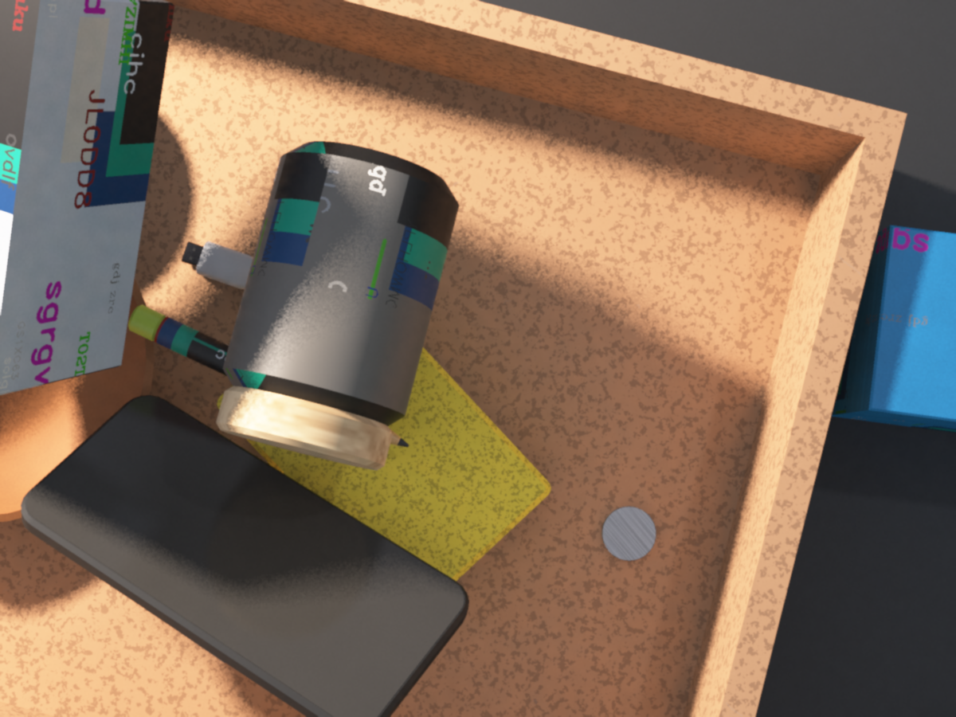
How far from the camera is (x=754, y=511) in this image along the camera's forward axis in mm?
574

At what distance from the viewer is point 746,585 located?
552 millimetres

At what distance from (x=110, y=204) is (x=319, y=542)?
13.7 cm

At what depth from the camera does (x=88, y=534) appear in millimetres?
546

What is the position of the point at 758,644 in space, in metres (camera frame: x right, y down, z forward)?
(0.094, 0.097, 0.541)

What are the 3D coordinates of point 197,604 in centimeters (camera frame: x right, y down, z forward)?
(-9.3, 8.2, 53.6)

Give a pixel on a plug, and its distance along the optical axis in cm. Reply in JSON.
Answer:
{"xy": [219, 263], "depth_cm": 61.4}

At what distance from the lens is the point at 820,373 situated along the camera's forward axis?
0.547m

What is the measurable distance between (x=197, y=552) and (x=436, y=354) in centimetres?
12.6

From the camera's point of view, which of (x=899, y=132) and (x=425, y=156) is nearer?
(x=899, y=132)

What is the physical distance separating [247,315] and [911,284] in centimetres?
22.9

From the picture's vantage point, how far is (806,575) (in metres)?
0.617

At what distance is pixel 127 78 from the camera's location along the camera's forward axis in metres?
0.505

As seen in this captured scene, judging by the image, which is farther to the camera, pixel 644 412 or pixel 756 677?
pixel 644 412

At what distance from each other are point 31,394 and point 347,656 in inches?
6.67

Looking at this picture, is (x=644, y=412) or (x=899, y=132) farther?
(x=644, y=412)

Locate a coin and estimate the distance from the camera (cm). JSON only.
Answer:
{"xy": [628, 533], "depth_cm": 61.3}

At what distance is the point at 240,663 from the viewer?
1.723 ft

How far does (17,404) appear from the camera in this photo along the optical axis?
0.606 m
